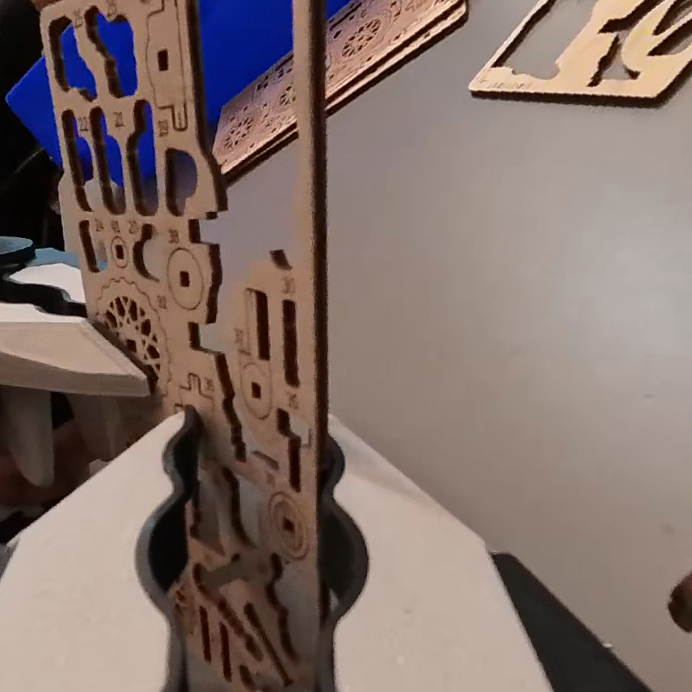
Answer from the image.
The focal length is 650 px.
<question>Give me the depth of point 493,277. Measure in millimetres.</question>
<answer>234 millimetres</answer>
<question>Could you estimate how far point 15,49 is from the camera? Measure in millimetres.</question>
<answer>977 millimetres</answer>
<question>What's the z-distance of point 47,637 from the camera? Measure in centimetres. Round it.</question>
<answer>7 centimetres</answer>
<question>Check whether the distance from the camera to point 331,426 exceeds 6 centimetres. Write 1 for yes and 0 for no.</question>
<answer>1</answer>
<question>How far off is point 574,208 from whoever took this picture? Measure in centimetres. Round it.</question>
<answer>23 centimetres</answer>
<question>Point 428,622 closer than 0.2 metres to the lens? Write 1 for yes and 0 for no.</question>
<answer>1</answer>
